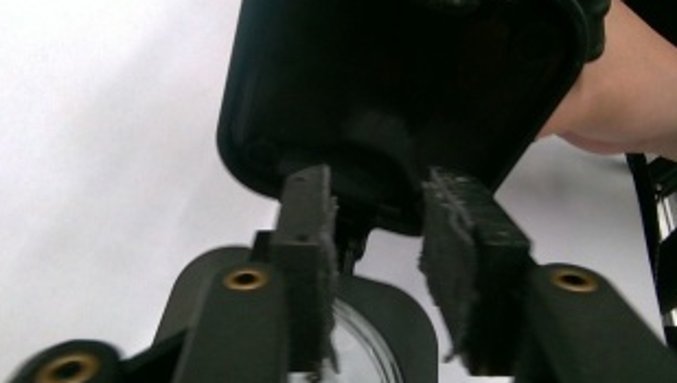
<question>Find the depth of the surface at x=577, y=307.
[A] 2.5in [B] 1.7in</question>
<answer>A</answer>
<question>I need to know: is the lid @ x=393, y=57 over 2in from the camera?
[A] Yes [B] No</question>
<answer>A</answer>
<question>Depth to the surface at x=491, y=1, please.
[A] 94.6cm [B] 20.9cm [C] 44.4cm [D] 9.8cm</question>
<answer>D</answer>
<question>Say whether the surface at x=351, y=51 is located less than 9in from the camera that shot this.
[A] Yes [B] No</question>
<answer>A</answer>
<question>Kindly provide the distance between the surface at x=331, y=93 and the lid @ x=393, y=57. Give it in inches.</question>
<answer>0.6in</answer>
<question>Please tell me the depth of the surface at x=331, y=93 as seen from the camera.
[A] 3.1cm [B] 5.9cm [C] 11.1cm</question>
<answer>C</answer>
